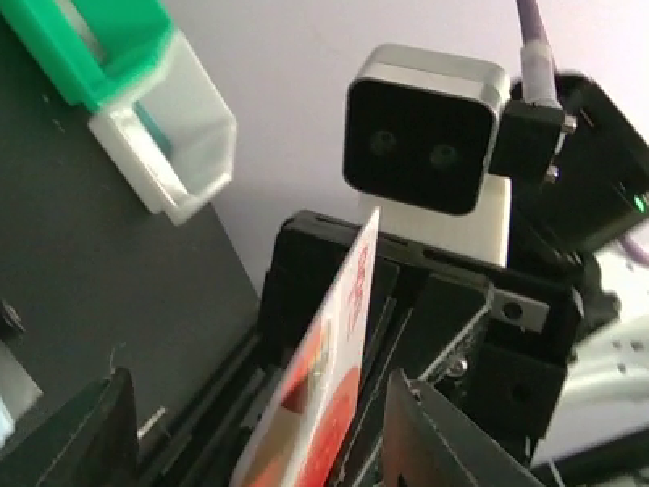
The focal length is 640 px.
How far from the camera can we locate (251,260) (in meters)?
0.790

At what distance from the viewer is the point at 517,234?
27.2 centimetres

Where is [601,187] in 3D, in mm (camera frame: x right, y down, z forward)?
(109, -23, 263)

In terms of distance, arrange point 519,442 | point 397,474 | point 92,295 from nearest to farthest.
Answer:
point 397,474
point 519,442
point 92,295

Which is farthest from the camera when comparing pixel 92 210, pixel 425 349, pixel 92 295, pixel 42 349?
pixel 92 210

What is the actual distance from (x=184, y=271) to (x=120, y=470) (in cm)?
50.0

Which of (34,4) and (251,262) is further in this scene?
(251,262)

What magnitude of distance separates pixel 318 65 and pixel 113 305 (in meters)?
0.437

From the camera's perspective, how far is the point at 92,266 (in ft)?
1.422

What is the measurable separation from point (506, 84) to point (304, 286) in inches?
3.53

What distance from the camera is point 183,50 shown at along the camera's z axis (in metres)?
0.624

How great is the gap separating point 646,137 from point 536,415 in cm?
60.3

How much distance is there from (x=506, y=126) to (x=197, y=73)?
0.520 metres

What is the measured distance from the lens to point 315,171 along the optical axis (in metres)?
0.780

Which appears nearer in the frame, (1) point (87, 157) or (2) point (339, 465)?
(2) point (339, 465)

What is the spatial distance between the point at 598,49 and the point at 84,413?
752 mm

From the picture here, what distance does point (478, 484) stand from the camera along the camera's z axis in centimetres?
6.5

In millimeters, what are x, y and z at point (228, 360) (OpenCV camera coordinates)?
(-89, 107, 586)

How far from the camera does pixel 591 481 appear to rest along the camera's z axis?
75.6 centimetres

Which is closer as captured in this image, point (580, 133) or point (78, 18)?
point (580, 133)

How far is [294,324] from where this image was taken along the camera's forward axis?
0.736 feet

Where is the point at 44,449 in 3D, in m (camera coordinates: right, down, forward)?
(-0.030, 0.022, 0.067)

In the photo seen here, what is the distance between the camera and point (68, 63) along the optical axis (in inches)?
18.14
